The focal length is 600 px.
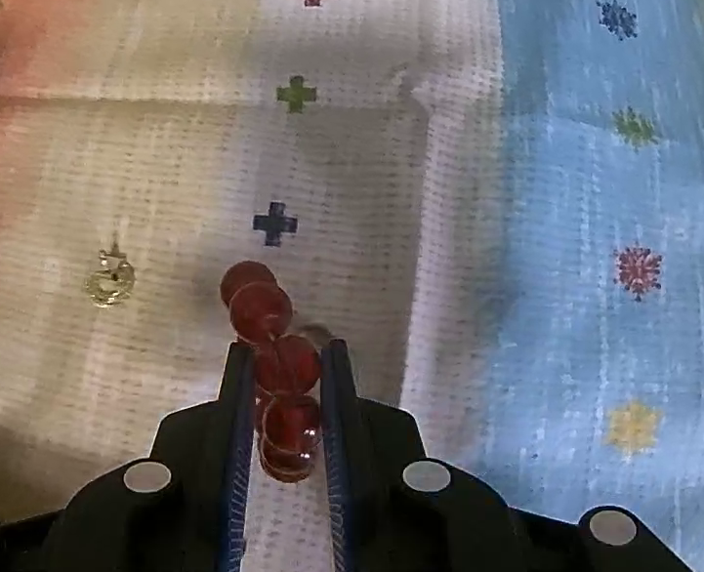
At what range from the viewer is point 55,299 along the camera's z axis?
0.212 m

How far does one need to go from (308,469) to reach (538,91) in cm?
17.5

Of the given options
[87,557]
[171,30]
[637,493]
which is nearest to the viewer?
[87,557]

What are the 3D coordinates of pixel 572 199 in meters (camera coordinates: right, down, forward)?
(0.084, -0.031, 0.216)

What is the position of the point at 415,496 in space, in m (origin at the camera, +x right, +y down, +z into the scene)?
(0.009, 0.029, 0.079)

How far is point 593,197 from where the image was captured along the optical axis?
0.709 ft

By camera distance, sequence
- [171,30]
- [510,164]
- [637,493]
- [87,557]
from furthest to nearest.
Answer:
[171,30] > [510,164] > [637,493] > [87,557]

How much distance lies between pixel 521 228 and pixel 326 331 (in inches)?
3.13

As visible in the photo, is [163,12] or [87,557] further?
[163,12]

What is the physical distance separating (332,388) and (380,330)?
0.099 meters

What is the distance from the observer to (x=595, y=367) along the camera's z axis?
0.201 m

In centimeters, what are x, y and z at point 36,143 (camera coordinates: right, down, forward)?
(-13.6, -5.9, 22.8)

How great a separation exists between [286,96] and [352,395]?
160 mm

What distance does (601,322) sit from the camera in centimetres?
20.5

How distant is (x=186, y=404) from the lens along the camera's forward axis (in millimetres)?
202

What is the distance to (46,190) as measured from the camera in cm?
22.2

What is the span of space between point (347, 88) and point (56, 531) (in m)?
0.201

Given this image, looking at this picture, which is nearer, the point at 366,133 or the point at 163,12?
the point at 366,133

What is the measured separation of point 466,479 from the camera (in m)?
0.083

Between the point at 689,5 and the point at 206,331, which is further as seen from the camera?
the point at 689,5

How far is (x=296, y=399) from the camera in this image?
12.8 cm

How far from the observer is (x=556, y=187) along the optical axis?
21.6cm

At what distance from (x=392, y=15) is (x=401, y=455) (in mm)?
205
